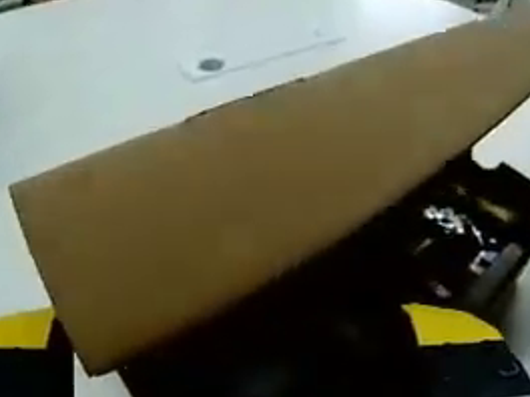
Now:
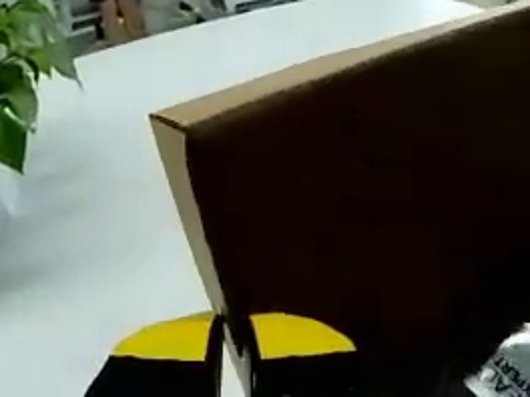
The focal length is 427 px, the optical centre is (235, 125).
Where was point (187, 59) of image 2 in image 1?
[93, 15]
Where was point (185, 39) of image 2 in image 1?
[99, 0]
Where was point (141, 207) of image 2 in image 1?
[30, 134]
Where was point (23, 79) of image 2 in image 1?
out of view
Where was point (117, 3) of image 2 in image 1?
out of view
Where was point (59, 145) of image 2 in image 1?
out of view
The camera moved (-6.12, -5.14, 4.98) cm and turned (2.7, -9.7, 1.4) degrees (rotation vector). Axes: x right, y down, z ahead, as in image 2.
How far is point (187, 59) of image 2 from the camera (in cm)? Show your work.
In image 1: (93, 15)
Lens distortion: too large to triangulate
Depth ≈ 84.8 cm
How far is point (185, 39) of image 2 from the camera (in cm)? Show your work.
In image 1: (99, 0)
Lens distortion: too large to triangulate
Depth ≈ 96.0 cm
